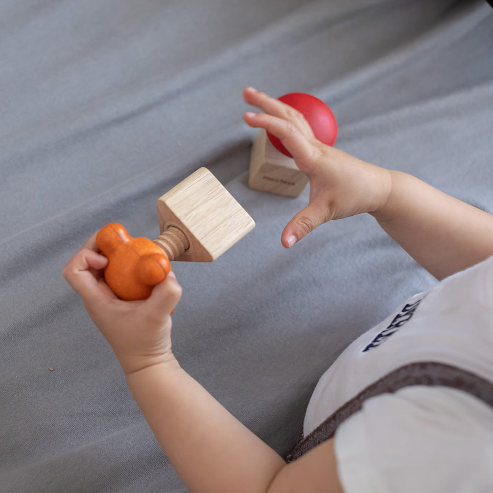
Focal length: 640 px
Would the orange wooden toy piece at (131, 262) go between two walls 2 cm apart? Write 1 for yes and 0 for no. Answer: 0
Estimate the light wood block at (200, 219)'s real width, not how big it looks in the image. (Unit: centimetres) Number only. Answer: 5.1
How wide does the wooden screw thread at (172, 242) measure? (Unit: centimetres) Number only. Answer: 1.8
